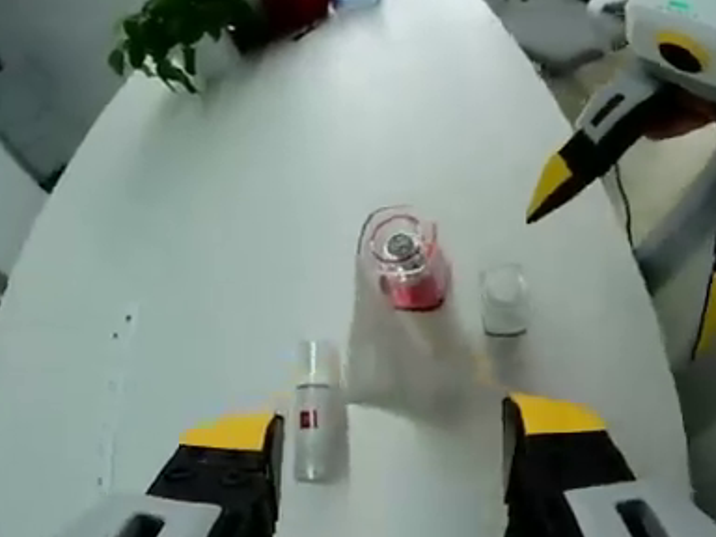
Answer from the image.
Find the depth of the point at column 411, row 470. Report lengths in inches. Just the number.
11.0

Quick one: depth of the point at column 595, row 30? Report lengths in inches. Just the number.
38.4

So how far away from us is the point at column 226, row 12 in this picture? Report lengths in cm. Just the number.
62.8

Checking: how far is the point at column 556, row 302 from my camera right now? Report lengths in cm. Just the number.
30.7

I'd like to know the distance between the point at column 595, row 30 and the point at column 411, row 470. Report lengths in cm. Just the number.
140.3

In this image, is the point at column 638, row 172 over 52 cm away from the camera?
Yep

